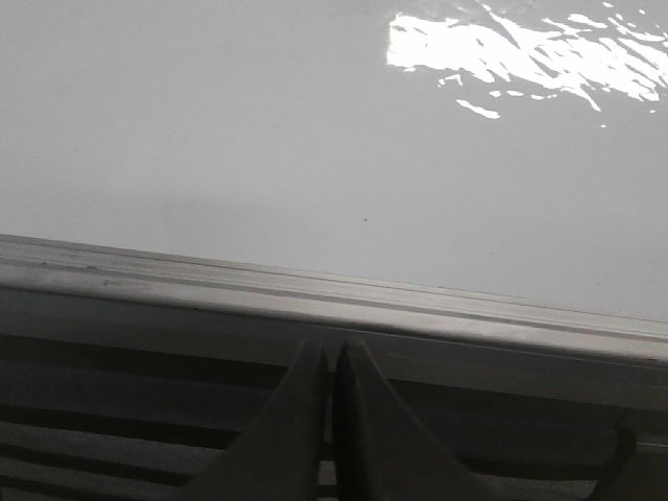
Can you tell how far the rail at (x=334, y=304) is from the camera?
approx. 0.200 meters
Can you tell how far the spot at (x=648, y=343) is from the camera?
approx. 0.207 meters
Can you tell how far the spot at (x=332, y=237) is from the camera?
approx. 0.205 meters
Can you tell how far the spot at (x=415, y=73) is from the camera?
approx. 0.212 meters
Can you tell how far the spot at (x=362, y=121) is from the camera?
approx. 0.209 meters
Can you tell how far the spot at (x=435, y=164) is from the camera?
approx. 0.209 meters
